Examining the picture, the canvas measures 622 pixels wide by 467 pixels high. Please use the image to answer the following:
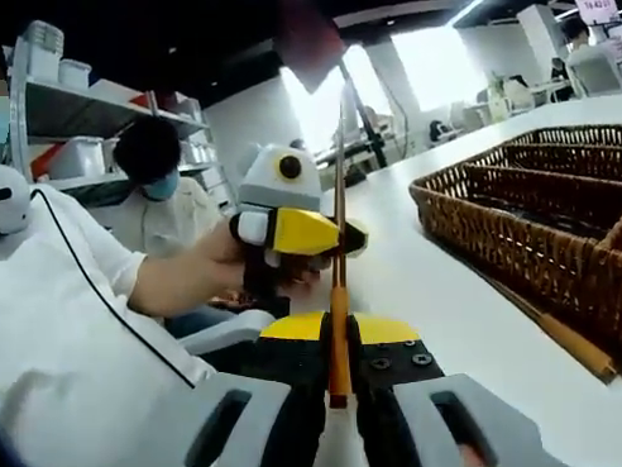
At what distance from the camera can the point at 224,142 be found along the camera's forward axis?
4.26 m

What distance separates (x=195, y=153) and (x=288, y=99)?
2030 millimetres

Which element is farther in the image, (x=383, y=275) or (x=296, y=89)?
(x=296, y=89)

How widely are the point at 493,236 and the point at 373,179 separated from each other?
61.7 cm

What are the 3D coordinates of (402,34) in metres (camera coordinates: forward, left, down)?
(3.636, -1.602, -3.533)

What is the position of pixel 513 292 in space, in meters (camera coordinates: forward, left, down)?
(0.132, -0.126, 0.043)

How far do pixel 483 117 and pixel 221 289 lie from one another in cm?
447.9

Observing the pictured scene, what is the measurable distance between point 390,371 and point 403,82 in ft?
16.12

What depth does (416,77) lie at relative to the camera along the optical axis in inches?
151.56

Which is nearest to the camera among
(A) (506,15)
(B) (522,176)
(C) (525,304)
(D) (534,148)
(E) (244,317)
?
(C) (525,304)

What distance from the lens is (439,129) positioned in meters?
4.00

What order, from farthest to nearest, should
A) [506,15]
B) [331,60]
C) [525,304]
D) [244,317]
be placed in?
[506,15]
[331,60]
[244,317]
[525,304]

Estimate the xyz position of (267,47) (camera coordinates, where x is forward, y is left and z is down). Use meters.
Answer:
(3.264, 0.717, -2.724)

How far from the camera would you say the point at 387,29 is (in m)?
3.64

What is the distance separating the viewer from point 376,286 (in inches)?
9.08

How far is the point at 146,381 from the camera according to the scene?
188mm

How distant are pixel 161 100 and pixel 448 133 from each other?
175.31 inches

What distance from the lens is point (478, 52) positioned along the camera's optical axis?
3445mm

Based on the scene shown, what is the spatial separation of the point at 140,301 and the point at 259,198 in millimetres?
239

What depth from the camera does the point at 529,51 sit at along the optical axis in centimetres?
312.2

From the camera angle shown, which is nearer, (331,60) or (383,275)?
(383,275)

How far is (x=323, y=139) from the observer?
405.5 cm
